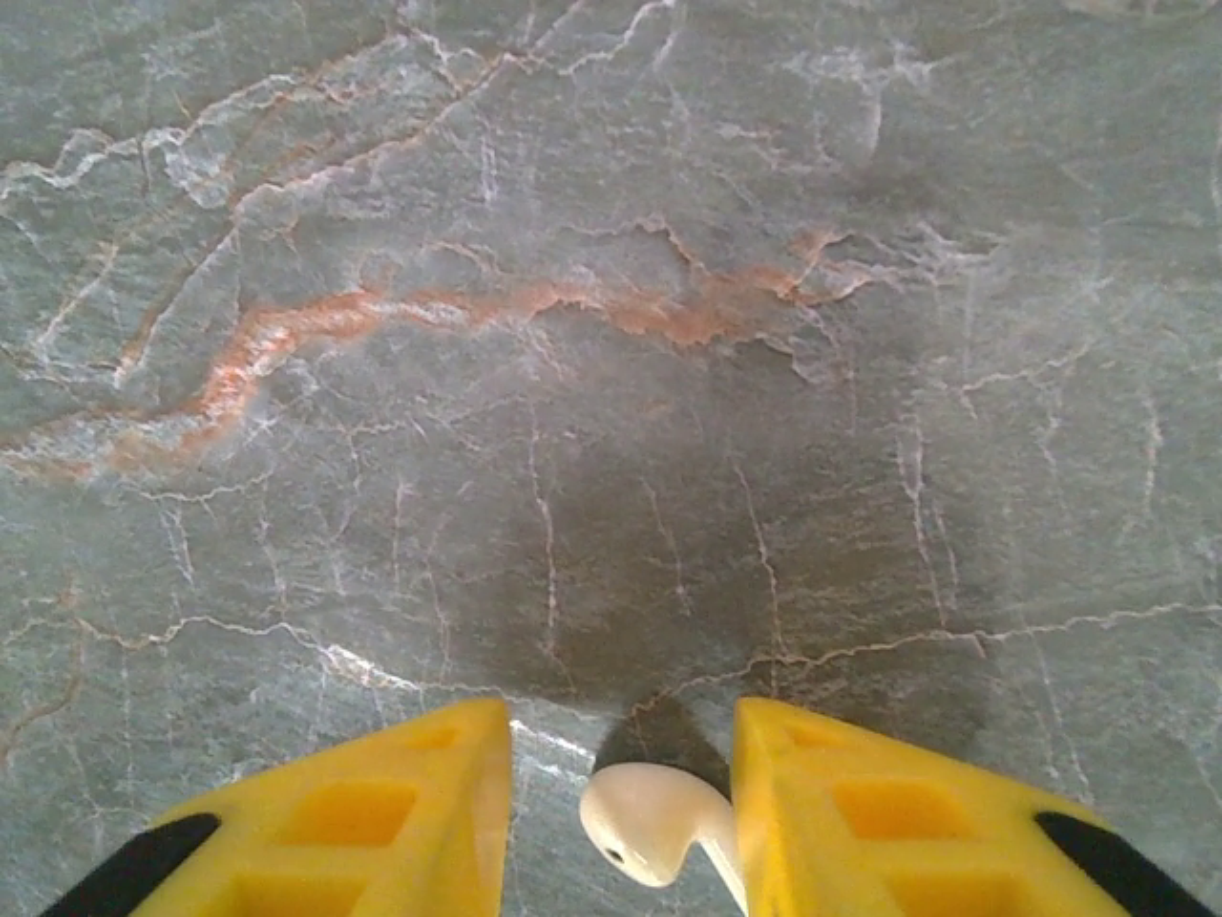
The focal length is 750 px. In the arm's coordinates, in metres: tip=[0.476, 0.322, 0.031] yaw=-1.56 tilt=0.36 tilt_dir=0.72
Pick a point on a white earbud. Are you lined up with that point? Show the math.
White earbud: at (653, 833)
Where the gripper would land: (632, 707)
Error right in the picture ≈ 0.004 m
Error up in the picture ≈ -0.012 m
Picture right, in the arm's axes = (cos(yaw), sin(yaw)) = (cos(-1.56), sin(-1.56)) = (0.011, -1.000)
Picture up, in the arm's axes = (-sin(yaw), cos(yaw)) = (1.000, 0.011)
Move = error right × picture right + error up × picture up = 0.004 × (0.011, -1.000) + (-0.012) × (1.000, 0.011) = (-0.012, -0.004) m
New position = tip + move = (0.476, 0.322) + (-0.012, -0.004) = (0.464, 0.318) m
Length of the move = √((-0.012)² + (-0.004)²) = 0.013 m
Lined up (within 0.02 m)? 0.013 < 0.02, so yes
